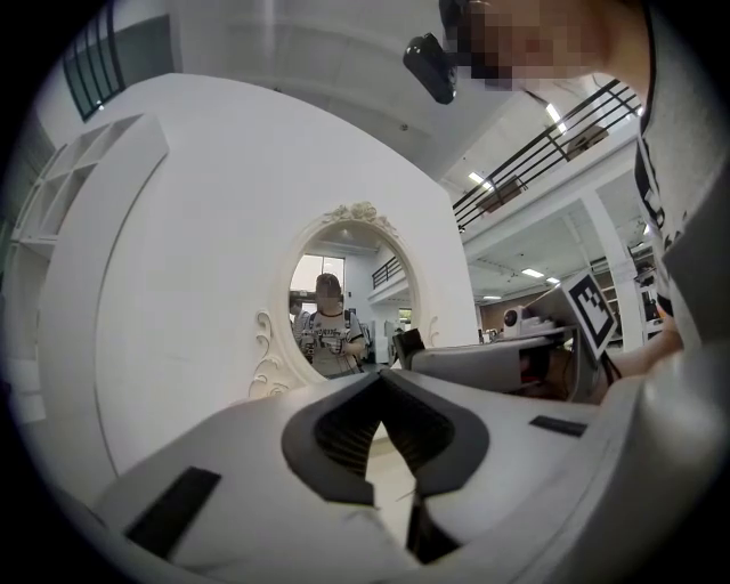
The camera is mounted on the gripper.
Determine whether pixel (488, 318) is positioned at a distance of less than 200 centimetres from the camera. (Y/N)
N
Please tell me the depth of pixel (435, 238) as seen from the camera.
78.9 centimetres
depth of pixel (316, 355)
49.7 centimetres
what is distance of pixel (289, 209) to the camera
53.4 centimetres
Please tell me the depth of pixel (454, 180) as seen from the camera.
343.5 centimetres
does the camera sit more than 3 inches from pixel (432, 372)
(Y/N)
Y
